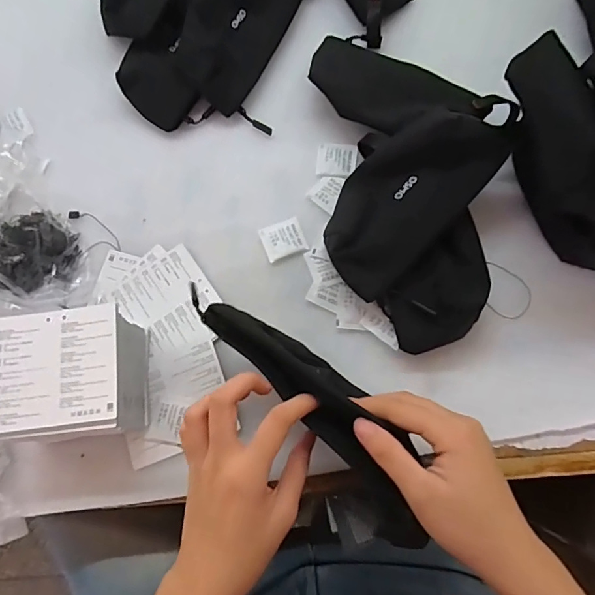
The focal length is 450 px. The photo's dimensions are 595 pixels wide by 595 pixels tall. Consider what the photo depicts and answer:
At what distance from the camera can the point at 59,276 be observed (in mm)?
437

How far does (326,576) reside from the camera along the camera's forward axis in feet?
1.297

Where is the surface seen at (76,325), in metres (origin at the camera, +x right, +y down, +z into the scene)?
(-0.176, 0.023, 0.357)

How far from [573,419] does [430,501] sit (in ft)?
0.675

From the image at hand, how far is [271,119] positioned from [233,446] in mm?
354

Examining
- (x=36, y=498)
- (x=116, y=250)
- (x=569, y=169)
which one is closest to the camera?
(x=569, y=169)

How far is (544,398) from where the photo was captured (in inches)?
15.79

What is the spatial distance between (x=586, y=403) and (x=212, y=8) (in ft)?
1.792

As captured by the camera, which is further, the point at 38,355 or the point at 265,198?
the point at 265,198

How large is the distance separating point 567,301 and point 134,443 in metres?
0.415

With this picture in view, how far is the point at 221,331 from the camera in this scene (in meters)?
0.338

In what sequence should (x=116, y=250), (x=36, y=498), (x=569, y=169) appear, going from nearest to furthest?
(x=569, y=169) < (x=36, y=498) < (x=116, y=250)

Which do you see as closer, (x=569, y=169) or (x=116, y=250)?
(x=569, y=169)

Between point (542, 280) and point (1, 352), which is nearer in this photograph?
point (1, 352)

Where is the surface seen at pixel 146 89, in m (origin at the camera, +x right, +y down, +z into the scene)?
(-0.164, -0.226, 0.486)

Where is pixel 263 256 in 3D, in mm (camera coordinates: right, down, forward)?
(-34, -41, 442)

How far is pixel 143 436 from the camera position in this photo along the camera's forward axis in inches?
15.52

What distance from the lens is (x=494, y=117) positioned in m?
0.465

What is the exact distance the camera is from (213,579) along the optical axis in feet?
0.895

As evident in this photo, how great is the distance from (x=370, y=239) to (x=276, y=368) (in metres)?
0.151

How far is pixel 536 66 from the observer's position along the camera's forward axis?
1.218 feet

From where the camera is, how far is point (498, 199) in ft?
1.472
